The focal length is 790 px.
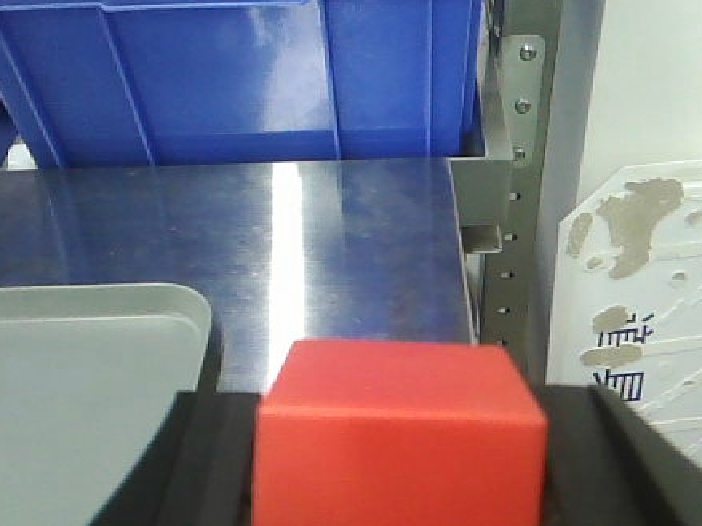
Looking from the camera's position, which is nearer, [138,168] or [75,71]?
[75,71]

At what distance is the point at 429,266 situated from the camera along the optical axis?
1.541 feet

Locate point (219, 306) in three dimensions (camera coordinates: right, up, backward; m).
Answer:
(-0.074, -0.024, -0.454)

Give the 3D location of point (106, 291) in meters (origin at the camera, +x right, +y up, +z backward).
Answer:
(-0.132, -0.015, -0.440)

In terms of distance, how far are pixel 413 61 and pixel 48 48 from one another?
9.12 inches

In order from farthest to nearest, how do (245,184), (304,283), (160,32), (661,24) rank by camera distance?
(661,24), (245,184), (160,32), (304,283)

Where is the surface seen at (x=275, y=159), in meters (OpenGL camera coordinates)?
(-0.054, 0.076, -0.575)

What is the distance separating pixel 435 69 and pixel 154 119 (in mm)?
196

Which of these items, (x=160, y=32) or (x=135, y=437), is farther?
(x=160, y=32)

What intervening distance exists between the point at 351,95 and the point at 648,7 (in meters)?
0.35

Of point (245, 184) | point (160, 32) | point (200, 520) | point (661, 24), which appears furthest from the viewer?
point (661, 24)

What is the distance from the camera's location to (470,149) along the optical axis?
593 mm

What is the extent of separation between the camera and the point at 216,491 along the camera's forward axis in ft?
0.29

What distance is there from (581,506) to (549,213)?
2.758 ft

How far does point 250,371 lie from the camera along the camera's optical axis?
1.360ft

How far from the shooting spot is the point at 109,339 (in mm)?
433

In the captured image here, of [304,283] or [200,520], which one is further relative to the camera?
[304,283]

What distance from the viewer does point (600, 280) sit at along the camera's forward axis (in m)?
0.89

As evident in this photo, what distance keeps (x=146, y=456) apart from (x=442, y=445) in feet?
0.12

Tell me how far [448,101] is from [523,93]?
171mm

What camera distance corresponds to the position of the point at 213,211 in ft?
1.72

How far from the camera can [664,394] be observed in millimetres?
1011

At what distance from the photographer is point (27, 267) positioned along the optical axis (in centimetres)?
49.4
